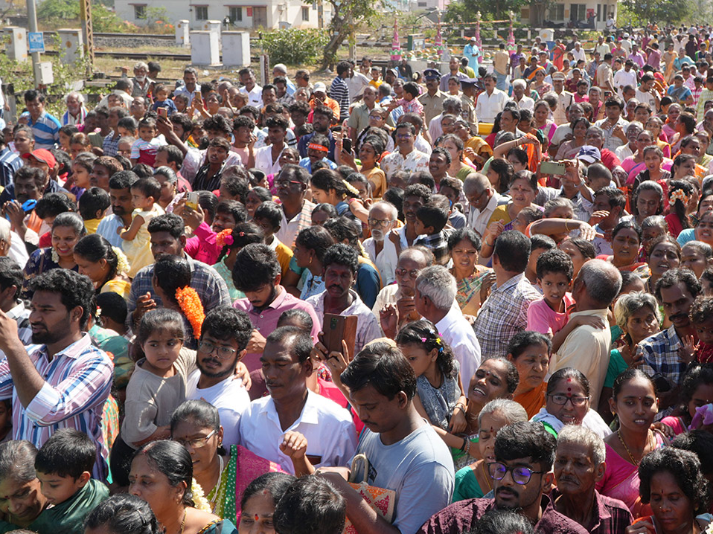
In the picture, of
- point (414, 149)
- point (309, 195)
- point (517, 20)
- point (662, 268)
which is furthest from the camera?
point (517, 20)

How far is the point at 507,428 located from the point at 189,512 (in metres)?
1.26

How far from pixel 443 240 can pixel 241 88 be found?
9.10 metres

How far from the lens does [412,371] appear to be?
338cm

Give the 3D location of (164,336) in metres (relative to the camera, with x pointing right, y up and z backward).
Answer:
(-0.91, -0.33, -3.96)

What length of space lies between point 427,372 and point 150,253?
2645mm

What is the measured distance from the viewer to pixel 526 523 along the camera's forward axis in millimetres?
2827

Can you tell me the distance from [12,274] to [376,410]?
7.45ft

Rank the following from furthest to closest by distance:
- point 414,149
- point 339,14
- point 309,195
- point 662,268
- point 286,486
point 339,14 → point 414,149 → point 309,195 → point 662,268 → point 286,486

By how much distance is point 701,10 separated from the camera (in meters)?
76.5

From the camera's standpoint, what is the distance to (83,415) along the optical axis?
3.81 m

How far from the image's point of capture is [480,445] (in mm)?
3484

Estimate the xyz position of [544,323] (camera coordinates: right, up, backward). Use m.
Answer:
(1.06, -0.32, -4.77)

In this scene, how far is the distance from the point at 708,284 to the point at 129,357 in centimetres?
323

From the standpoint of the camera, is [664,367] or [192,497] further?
[664,367]

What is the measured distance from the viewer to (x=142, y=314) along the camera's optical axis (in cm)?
479

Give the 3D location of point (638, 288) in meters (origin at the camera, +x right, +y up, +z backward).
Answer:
(1.72, -0.13, -5.14)

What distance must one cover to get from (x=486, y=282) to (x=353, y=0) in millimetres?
22818

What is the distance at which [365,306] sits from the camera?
5.09m

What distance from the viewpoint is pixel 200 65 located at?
28985mm

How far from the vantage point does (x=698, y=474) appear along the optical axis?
131 inches

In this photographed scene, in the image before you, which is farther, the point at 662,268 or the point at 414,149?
the point at 414,149

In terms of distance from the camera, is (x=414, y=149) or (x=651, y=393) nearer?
(x=651, y=393)
